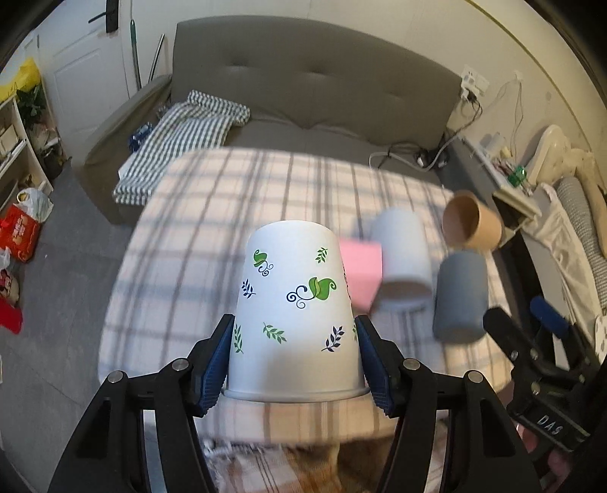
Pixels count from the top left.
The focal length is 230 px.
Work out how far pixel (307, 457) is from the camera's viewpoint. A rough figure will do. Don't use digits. seventeen centimetres
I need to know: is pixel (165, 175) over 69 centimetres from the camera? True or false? false
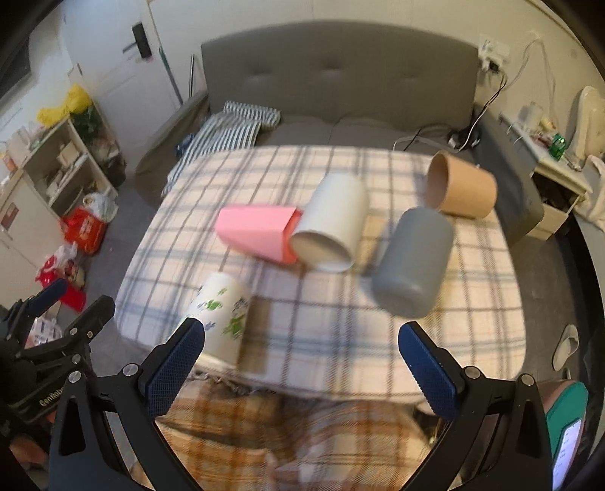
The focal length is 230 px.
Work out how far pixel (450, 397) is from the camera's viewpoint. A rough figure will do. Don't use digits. five centimetres
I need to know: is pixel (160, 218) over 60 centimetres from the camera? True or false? false
